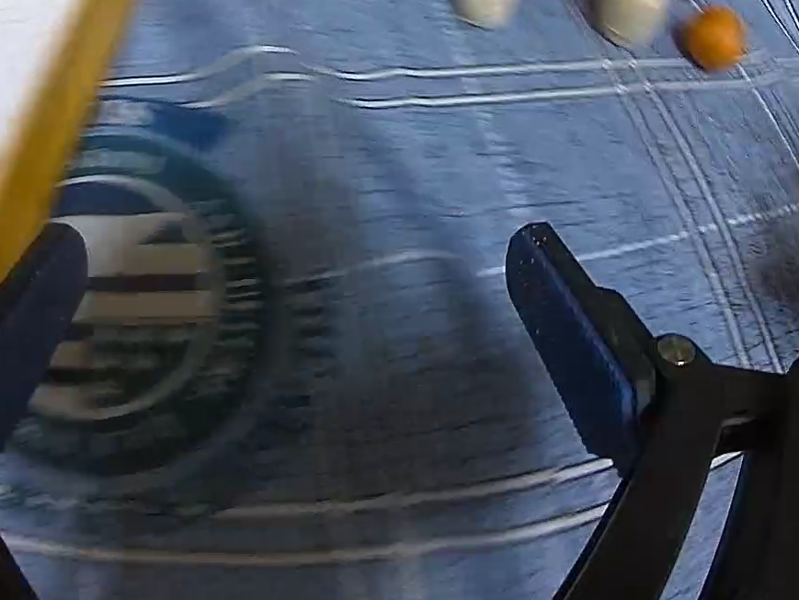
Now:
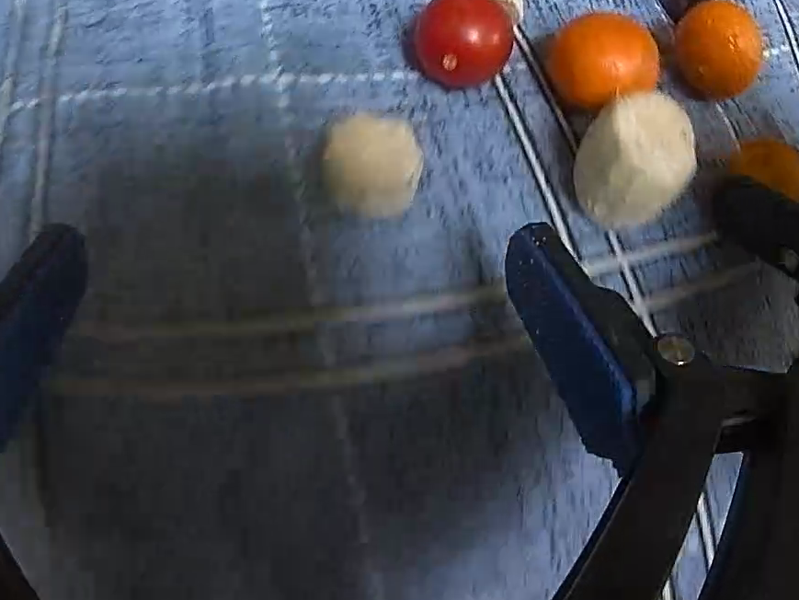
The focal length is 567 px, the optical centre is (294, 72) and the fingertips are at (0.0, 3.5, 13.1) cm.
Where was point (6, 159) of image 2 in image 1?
out of view
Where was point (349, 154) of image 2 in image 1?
out of view
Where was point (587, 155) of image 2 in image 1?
[603, 0]
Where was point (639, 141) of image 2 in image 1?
out of view
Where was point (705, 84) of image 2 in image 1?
out of view
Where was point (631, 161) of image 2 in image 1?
out of view
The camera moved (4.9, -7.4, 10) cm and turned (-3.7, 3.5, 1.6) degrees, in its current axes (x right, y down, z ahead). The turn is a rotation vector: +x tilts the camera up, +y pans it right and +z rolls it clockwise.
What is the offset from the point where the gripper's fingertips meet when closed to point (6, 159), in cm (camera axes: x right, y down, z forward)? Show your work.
Match in image 1: out of view, so can't triangulate
Depth: about 14.5 cm
Right of the camera: about -8.2 cm
Down from the camera: about 2.5 cm
Offset = (right, down, depth) - fingertips = (-8.2, 2.5, 14.5) - (0.0, 3.5, 13.1) = (-8.2, -1.0, 1.4) cm
If I closed now, would that point be between the fingertips? no
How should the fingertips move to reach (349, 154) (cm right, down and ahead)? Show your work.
Match in image 1: out of view, so can't triangulate
Depth: about 13.3 cm
Right of the camera = (x - centre x) * depth / focal length = (349 - 294) * 13.3 / 567 = 1.3 cm
Down from the camera = (y - centre y) * depth / focal length = (154 - 72) * 13.3 / 567 = 1.9 cm
Offset = (right, down, depth) - fingertips = (1.3, 1.9, 13.3) - (0.0, 3.5, 13.1) = (1.3, -1.6, 0.2) cm
If I closed now, would that point be between the fingertips? maybe
